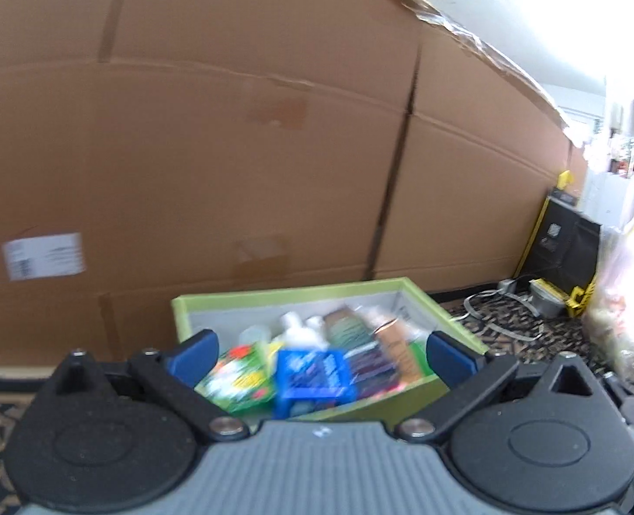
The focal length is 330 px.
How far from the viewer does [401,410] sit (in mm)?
256

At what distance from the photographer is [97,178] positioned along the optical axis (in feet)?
0.752

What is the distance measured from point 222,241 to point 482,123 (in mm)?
423

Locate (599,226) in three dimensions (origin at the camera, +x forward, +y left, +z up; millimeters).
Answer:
(511, -624, 67)

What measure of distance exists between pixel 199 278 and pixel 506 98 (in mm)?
553

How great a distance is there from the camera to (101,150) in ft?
0.729

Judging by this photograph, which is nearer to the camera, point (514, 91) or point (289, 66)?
point (289, 66)

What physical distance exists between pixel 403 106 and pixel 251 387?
347mm

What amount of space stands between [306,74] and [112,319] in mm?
319

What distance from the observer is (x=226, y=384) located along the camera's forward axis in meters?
0.231

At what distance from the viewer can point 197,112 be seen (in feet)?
0.825

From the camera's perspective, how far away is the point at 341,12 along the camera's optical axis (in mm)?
265

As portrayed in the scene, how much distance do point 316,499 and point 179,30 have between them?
30.7 cm

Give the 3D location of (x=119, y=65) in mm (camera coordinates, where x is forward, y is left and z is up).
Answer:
(197, 164, 158)

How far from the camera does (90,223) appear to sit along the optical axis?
0.242 m

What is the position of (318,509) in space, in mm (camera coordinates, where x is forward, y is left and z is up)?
(40, 0, -40)

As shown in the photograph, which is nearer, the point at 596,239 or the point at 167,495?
the point at 167,495

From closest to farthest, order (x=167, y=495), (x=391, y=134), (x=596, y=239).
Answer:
(x=167, y=495), (x=391, y=134), (x=596, y=239)

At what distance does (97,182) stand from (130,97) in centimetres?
7.9

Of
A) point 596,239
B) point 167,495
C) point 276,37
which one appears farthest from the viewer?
point 596,239

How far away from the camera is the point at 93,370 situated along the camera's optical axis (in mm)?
75

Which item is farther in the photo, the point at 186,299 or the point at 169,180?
the point at 186,299

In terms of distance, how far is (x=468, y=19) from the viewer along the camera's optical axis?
4.471 ft
